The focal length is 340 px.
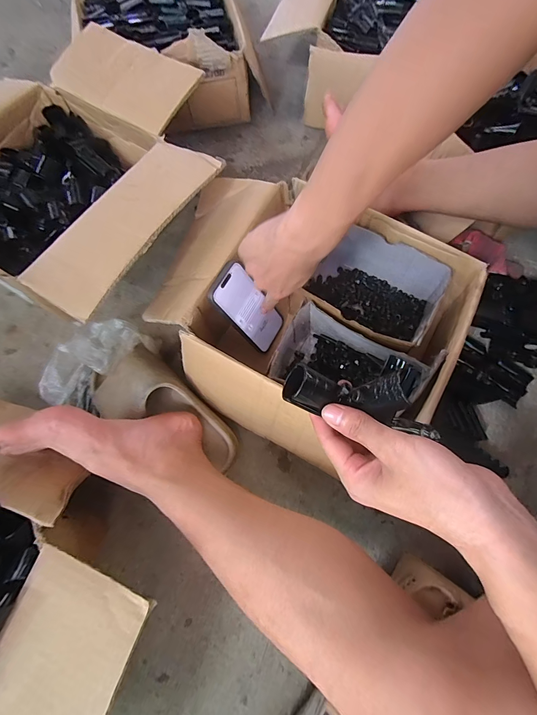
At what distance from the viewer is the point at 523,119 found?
0.587 metres

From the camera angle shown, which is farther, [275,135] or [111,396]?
[275,135]

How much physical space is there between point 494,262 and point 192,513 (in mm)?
618

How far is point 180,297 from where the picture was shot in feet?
1.538

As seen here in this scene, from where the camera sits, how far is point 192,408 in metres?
0.486

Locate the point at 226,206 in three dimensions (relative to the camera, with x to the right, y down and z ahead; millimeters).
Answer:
(-63, -236, 525)

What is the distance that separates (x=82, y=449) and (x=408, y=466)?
0.340m

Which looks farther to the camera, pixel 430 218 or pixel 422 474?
pixel 430 218

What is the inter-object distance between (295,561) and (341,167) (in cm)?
35.2

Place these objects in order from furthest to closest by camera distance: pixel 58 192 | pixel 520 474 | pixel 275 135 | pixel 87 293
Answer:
pixel 275 135
pixel 58 192
pixel 520 474
pixel 87 293

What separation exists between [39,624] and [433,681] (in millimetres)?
333

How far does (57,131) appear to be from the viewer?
2.117 feet

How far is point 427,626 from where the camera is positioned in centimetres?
27.6

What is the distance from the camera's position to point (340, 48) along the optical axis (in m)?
0.634

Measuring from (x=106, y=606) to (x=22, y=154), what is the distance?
0.714m

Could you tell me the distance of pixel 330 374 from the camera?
0.508m

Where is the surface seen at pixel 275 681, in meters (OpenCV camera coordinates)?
(0.010, 0.386, 0.410)

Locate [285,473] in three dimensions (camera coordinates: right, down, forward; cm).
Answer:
(2.7, 16.7, 48.9)

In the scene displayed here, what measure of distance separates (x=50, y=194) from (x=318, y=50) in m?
0.559

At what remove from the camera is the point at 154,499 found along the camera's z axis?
0.392m

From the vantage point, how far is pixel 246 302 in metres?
0.487

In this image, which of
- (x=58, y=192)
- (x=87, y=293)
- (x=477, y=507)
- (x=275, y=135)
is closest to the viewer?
(x=477, y=507)

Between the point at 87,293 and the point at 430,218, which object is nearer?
the point at 87,293
